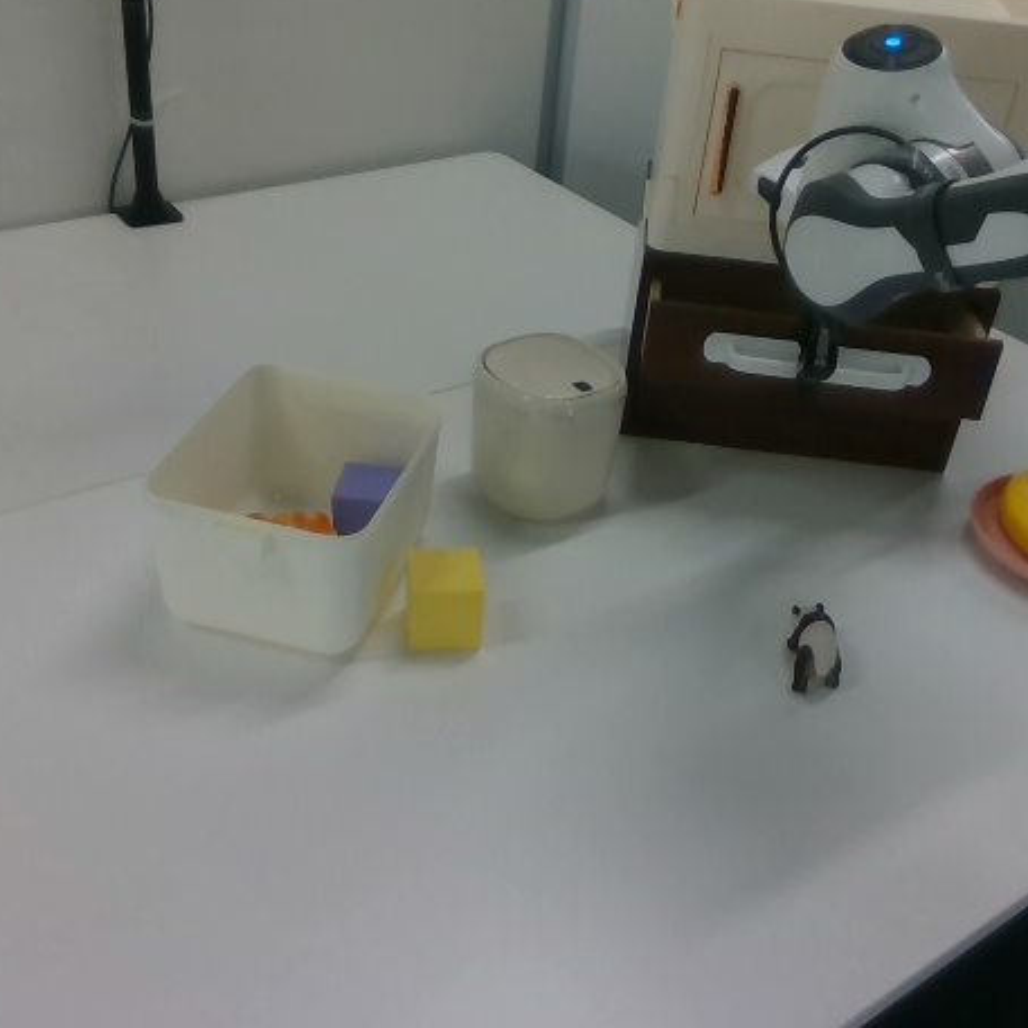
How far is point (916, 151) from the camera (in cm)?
94.1
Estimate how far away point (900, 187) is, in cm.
91.5
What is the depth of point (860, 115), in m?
0.97
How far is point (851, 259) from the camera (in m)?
0.91
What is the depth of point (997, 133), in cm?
94.7
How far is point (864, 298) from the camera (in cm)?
92.2
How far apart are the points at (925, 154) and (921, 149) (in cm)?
0.7
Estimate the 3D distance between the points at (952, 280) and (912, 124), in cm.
15.9
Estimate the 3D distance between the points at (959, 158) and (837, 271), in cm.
11.7
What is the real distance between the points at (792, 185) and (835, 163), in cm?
7.6
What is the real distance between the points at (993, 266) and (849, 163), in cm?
20.8
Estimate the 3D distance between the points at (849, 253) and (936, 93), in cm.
13.9
